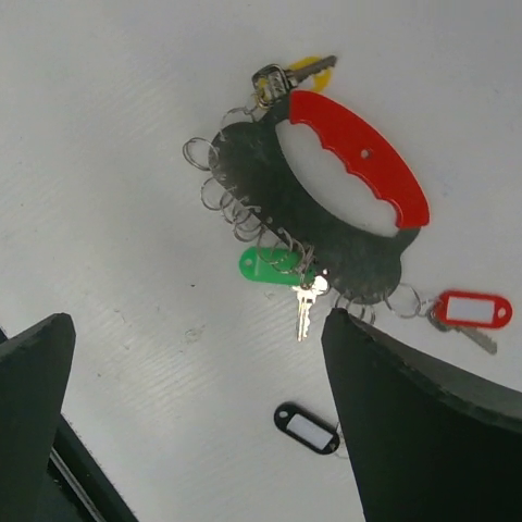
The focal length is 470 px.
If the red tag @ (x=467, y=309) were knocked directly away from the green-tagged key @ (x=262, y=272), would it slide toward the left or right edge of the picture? right
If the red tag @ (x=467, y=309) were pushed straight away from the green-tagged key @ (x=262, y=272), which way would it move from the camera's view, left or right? right
